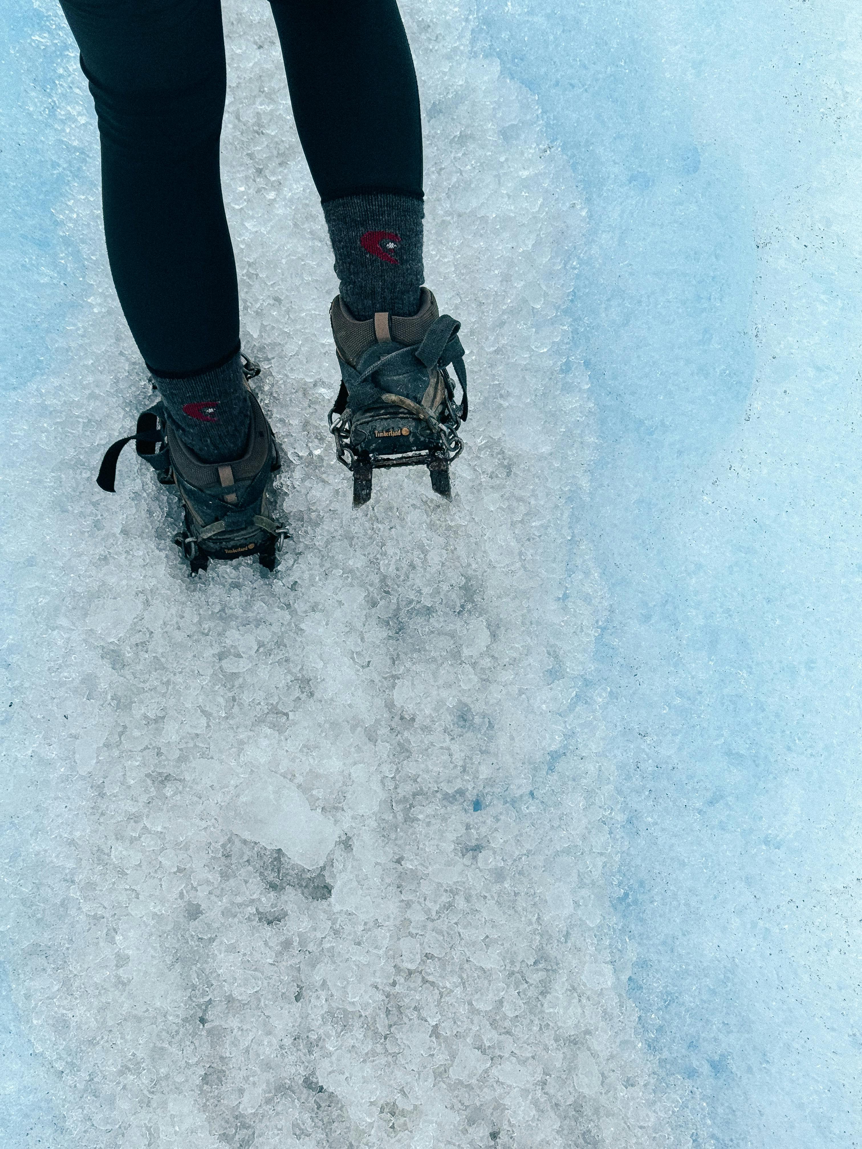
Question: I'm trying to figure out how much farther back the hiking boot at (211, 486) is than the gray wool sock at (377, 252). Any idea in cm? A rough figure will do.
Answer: approx. 12 cm

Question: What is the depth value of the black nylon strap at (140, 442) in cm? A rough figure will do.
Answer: approx. 96 cm

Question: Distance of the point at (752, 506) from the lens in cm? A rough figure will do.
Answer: approx. 113 cm

